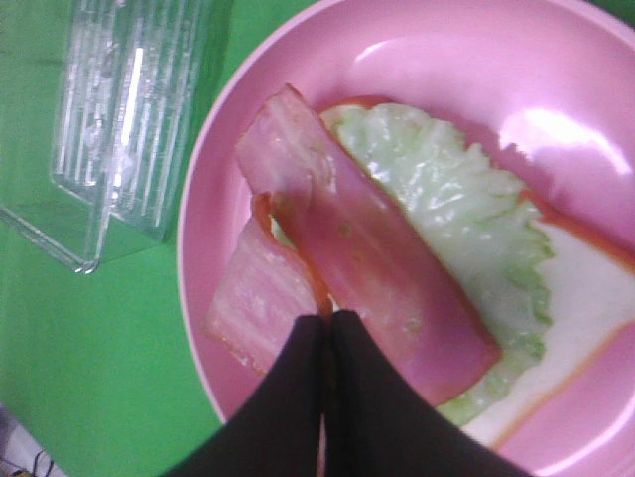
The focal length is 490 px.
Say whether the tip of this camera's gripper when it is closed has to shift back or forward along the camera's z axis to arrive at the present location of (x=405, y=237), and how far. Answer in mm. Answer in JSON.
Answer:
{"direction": "forward", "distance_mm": 48}

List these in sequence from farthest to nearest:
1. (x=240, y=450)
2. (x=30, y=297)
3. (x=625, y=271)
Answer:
(x=30, y=297), (x=625, y=271), (x=240, y=450)

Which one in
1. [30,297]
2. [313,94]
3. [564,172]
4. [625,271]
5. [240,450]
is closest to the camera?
[240,450]

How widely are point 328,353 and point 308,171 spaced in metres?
0.09

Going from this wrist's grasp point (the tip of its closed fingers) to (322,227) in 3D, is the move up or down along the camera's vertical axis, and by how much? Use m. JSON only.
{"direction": "up", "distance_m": 0.029}

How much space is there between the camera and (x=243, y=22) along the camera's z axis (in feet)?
0.79

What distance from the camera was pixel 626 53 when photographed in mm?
131

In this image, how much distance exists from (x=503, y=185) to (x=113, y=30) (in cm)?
24.2

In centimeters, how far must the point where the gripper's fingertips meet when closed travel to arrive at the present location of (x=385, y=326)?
5.8

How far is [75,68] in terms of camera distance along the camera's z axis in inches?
12.21

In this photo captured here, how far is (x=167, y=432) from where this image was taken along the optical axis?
29.8 cm

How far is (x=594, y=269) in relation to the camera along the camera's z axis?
14.6 centimetres

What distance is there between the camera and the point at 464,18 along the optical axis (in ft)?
0.55

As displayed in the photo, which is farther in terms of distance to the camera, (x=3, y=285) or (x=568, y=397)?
(x=3, y=285)

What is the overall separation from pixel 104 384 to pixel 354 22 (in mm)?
278

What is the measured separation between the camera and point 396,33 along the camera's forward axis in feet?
0.60

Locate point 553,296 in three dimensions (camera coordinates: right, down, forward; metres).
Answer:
(0.071, 0.023, 0.152)

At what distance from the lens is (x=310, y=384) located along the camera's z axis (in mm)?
86

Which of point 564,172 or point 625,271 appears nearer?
point 625,271

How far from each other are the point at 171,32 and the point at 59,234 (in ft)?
0.40

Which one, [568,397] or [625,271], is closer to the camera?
[625,271]

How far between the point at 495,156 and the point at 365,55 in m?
0.06

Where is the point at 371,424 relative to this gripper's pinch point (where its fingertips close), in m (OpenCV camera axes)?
(0.008, -0.002, -0.048)

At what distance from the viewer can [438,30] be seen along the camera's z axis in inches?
6.92

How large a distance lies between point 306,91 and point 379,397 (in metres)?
0.15

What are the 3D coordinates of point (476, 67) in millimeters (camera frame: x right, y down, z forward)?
(55, -53, 173)

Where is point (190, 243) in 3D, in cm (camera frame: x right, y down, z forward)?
(-5.9, 1.1, 22.9)
